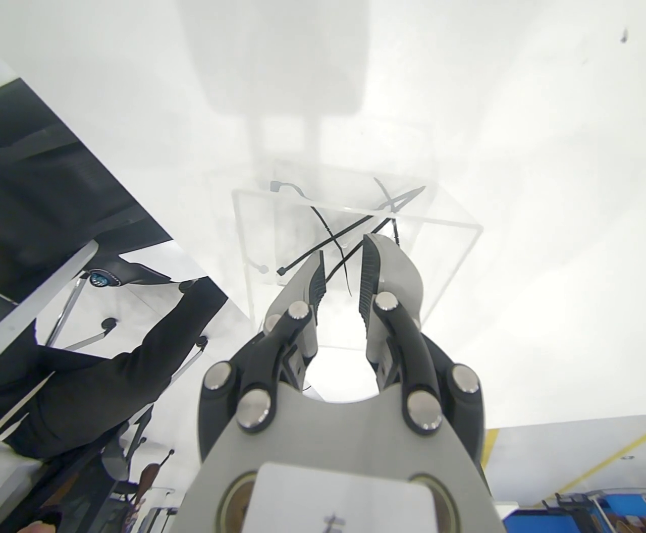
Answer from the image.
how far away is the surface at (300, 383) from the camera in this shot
8.0 centimetres, roughly.
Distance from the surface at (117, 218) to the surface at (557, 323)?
Close to 69.8 centimetres.
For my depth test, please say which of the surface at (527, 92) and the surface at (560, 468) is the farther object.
Probably the surface at (560, 468).
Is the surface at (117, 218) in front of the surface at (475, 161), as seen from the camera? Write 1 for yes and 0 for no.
0
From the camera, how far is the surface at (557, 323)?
It's roughly 18.5 centimetres from the lens.
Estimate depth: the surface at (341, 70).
Somewhere near 9.1 centimetres.
